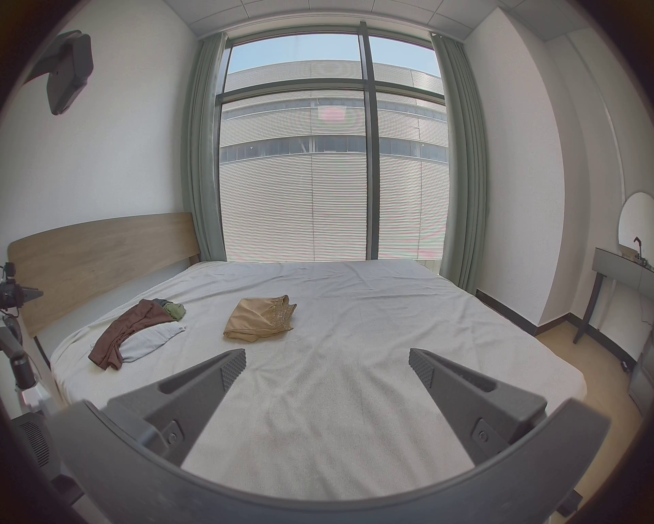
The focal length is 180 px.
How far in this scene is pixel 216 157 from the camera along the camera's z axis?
1.337m

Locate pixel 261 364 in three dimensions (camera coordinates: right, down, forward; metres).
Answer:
(-0.182, 0.285, 0.437)

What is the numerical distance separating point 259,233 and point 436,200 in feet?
5.355

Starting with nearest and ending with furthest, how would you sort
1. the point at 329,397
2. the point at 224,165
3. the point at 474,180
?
the point at 329,397 → the point at 474,180 → the point at 224,165

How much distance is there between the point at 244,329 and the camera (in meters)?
0.539

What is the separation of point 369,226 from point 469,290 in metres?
1.185

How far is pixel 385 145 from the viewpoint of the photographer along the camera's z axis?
4.260 ft

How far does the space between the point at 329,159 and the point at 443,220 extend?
1171 mm

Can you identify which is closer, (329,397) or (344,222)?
(329,397)

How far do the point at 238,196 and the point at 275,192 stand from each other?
0.355 m

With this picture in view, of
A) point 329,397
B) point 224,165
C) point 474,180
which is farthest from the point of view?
point 224,165

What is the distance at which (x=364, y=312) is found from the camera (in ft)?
2.276

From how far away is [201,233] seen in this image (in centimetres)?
138.2

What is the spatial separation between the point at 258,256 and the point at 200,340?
44.36 inches

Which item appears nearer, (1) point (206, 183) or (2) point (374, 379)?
(2) point (374, 379)

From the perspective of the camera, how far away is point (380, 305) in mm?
742

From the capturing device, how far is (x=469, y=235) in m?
1.315

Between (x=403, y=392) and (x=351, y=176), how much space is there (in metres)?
1.531

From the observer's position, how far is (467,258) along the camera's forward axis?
136.5 centimetres

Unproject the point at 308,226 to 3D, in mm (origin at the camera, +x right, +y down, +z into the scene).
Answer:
(-159, -318, 1528)

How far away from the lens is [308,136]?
1354mm

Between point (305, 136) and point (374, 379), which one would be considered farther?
point (305, 136)

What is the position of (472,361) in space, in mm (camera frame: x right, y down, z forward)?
(419, 284, 371)
